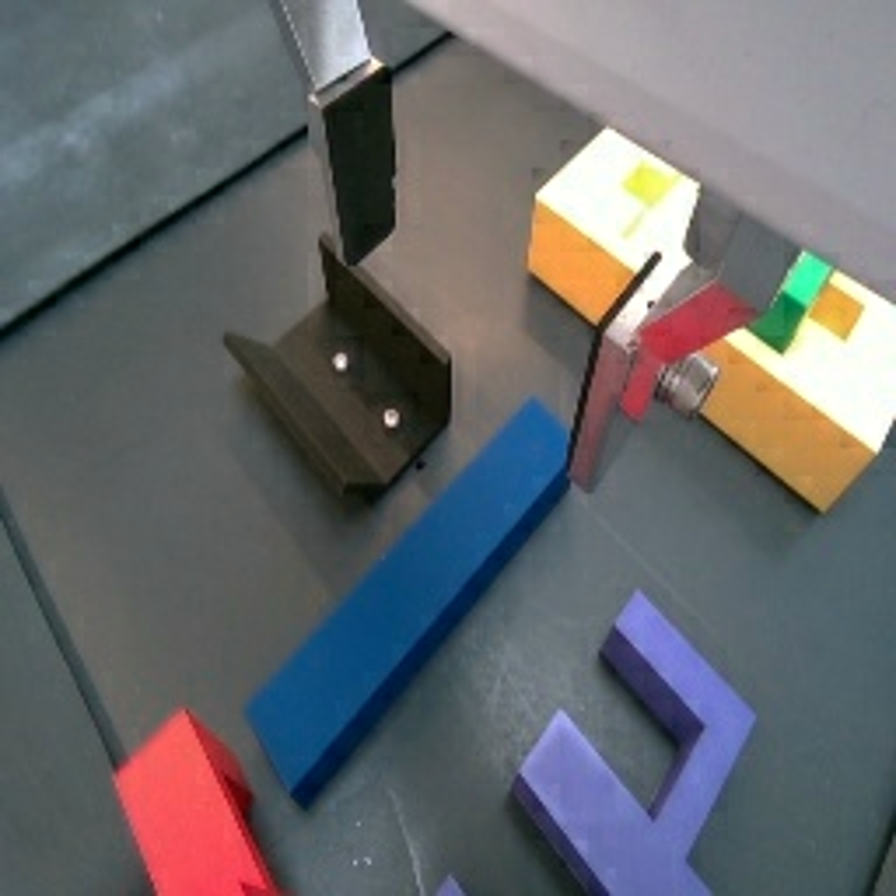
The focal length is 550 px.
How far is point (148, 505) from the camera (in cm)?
33.4
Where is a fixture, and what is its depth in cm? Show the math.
Pixel: (355, 390)
Endpoints: (298, 327), (420, 453)
Span in the image = √((420 − 298)² + (453 − 327)²) = 175 px
Real span ≈ 11.7 cm
Depth = focal length × real span ÷ span in the image = 550 × 11.7 ÷ 175 = 36.8 cm
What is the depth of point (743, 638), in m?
0.30
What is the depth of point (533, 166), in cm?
47.7
